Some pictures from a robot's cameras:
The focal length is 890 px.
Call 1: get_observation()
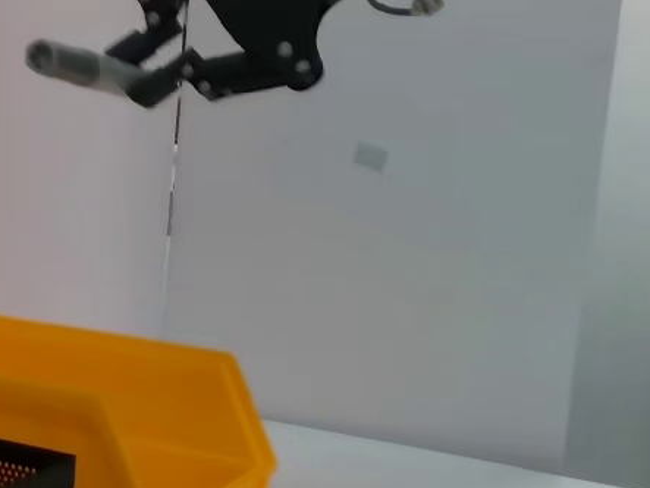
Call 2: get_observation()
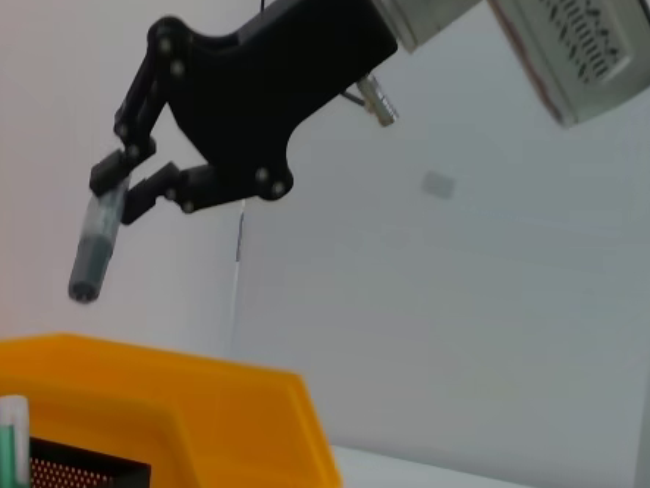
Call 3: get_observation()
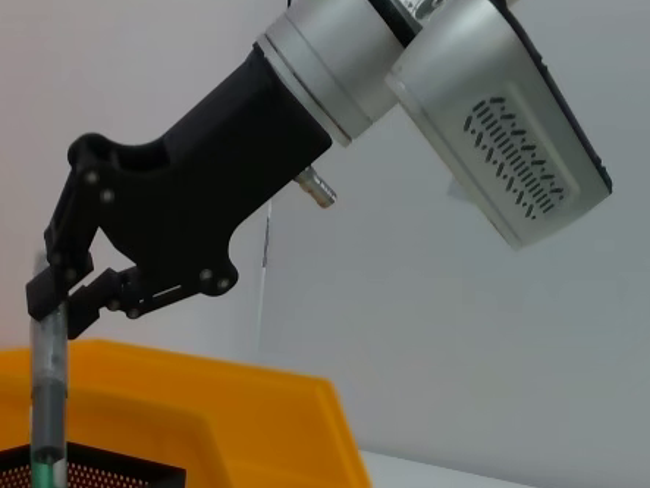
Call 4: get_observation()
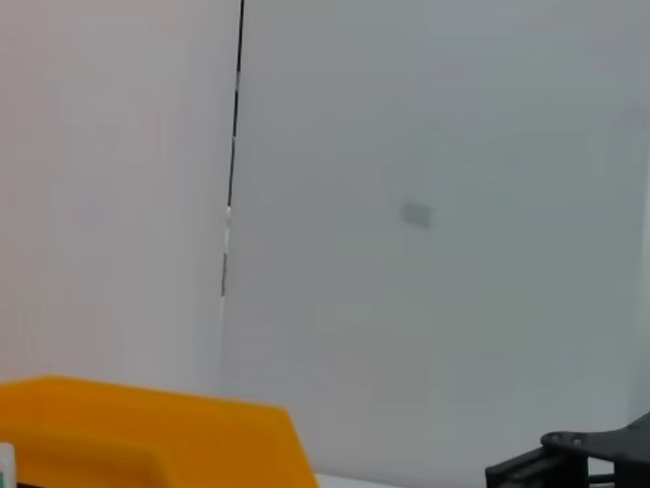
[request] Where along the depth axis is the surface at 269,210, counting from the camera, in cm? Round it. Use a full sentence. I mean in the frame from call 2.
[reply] The distance from the camera to the surface at 269,210 is 89 cm.
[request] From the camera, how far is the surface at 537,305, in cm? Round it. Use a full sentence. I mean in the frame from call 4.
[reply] Along the camera's viewing axis, the surface at 537,305 is 80 cm out.
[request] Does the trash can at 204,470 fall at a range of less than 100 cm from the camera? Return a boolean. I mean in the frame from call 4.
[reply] True
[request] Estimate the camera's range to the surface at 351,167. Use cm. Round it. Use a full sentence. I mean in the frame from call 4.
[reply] The surface at 351,167 has a depth from the camera of 87 cm.
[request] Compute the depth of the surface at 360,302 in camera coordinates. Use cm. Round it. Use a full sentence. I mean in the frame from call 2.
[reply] The estimated depth of the surface at 360,302 from the camera is 85 cm.
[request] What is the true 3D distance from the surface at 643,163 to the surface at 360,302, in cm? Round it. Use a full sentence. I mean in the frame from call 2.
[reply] Measured point to point, the surface at 643,163 and the surface at 360,302 are 28 cm apart.
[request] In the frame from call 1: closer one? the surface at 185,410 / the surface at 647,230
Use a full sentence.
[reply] When the surface at 185,410 and the surface at 647,230 are compared by distance to the camera, the closer is the surface at 185,410.
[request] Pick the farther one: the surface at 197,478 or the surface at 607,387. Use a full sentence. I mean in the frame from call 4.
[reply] From the camera's viewpoint, the farther of the surface at 197,478 and the surface at 607,387 is the surface at 607,387.
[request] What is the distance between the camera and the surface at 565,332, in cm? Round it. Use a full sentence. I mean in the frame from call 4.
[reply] The z-distance from the camera to the surface at 565,332 is 79 cm.
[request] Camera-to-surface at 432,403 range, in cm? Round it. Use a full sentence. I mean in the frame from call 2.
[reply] The surface at 432,403 appears at a camera distance of 83 cm.
